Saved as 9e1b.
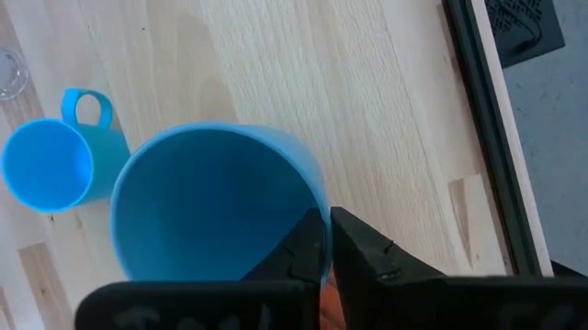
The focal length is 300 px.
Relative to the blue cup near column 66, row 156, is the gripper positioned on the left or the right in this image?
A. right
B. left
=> A. right
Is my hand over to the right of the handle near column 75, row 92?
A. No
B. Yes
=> B. Yes
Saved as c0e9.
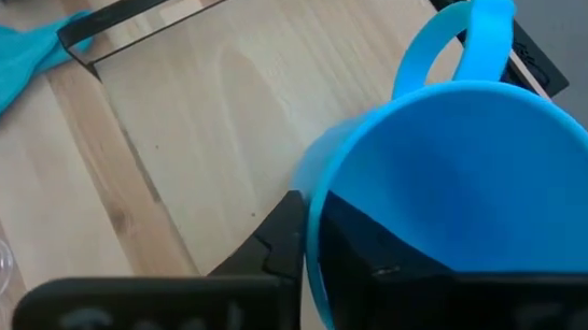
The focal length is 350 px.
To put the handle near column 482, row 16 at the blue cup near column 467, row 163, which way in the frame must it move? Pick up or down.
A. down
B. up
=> A. down
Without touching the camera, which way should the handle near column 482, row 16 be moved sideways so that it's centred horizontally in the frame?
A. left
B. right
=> A. left
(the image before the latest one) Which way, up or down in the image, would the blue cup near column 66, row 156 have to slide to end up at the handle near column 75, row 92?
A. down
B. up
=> B. up
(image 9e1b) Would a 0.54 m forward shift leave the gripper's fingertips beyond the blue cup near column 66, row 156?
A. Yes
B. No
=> A. Yes
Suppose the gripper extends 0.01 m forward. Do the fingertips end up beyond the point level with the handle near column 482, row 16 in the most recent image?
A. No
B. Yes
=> A. No
